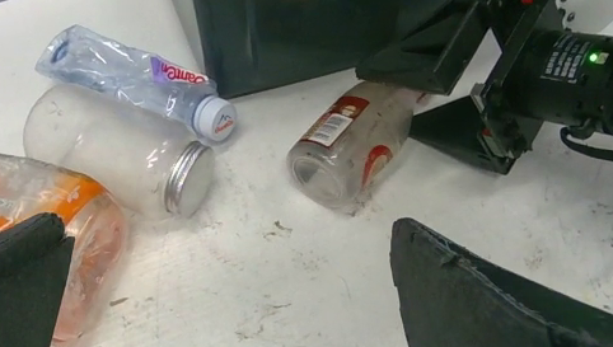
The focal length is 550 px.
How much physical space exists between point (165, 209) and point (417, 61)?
193 mm

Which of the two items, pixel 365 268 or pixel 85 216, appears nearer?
pixel 85 216

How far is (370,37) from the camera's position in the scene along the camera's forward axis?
0.462 meters

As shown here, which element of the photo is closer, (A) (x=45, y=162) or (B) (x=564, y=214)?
(A) (x=45, y=162)

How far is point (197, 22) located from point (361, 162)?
0.154 meters

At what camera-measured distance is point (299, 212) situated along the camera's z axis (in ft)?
1.363

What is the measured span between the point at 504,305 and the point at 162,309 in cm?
31.6

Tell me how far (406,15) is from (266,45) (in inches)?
4.67

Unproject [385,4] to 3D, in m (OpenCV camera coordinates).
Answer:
(0.060, -0.130, 0.431)

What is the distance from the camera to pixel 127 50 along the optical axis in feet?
1.494

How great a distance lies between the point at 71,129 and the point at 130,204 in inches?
2.62

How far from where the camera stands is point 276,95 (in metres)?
0.474

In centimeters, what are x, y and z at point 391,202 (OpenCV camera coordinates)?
(6.2, 2.2, 42.4)

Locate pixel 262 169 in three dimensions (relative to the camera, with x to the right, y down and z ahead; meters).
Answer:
(-0.035, -0.003, 0.434)

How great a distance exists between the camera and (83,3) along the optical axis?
524mm

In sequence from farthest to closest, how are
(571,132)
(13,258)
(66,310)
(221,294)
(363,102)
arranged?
1. (363,102)
2. (221,294)
3. (571,132)
4. (66,310)
5. (13,258)

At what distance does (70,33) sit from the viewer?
451 millimetres

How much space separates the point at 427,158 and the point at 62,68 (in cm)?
31.1

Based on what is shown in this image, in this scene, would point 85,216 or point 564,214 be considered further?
point 564,214

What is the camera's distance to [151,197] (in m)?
0.363

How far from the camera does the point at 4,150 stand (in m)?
0.429

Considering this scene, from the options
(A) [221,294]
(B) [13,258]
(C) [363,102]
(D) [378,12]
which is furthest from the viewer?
(D) [378,12]

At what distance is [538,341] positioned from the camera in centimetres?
7.7
